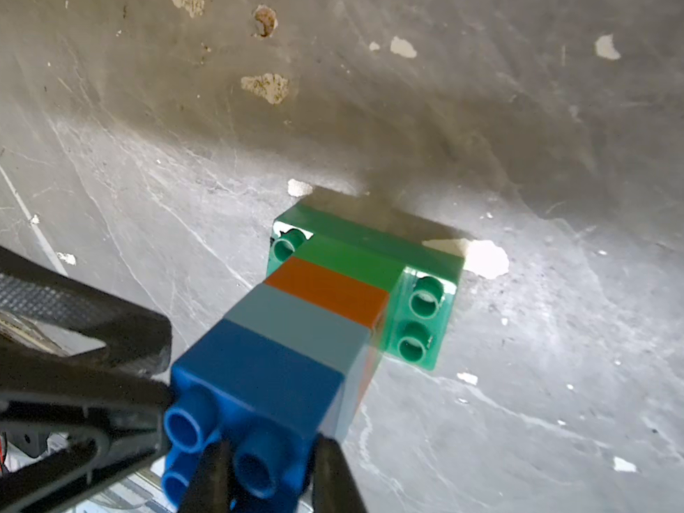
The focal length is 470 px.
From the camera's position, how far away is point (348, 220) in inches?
6.35

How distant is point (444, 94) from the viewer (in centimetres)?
13.8

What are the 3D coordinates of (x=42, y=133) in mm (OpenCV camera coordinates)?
(-136, -52, 189)

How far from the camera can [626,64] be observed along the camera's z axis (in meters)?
0.125

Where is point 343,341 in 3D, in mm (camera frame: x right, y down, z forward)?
(-1, 18, 113)

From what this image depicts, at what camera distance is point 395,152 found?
0.487 feet

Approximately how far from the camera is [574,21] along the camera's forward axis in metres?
0.124

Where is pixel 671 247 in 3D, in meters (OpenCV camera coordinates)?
(0.083, -0.003, 0.139)

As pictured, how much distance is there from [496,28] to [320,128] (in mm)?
56

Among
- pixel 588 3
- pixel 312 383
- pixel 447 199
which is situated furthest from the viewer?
pixel 447 199

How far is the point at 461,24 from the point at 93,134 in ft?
0.480

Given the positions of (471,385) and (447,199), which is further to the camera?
(471,385)

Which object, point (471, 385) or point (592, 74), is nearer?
point (592, 74)

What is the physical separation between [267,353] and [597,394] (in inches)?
4.20

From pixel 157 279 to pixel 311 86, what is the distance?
10.6 centimetres

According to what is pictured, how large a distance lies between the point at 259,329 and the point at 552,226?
8.8 cm

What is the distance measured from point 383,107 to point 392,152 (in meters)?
0.013

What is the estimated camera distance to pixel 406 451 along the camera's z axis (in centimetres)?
18.9

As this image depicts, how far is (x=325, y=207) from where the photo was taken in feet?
0.532

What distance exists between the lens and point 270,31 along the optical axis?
0.474ft

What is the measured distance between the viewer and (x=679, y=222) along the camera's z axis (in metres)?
0.136

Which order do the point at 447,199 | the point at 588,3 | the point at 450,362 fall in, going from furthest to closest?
the point at 450,362, the point at 447,199, the point at 588,3

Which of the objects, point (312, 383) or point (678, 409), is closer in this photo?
point (312, 383)
